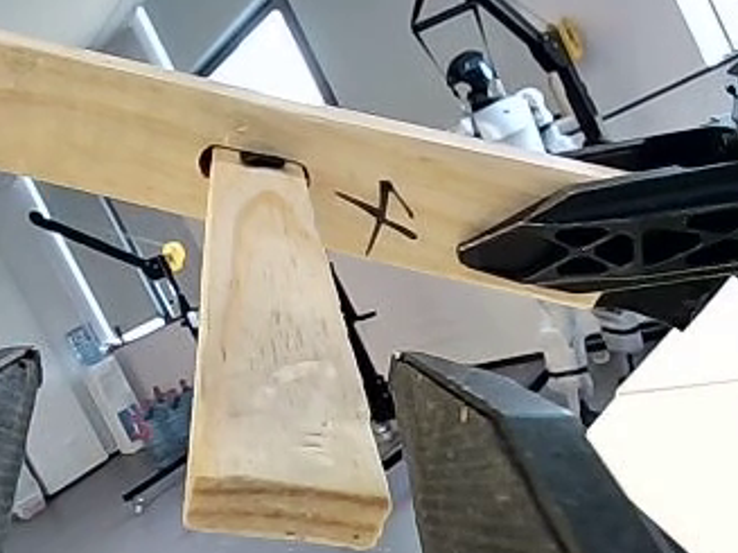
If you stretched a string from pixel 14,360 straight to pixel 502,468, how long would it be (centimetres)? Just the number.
6.2
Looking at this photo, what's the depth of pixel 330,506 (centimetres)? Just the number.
10.6
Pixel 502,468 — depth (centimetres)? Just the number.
7.1
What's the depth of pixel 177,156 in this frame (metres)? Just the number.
0.180
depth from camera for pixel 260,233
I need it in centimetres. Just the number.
15.6
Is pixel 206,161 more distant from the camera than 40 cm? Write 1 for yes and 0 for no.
0
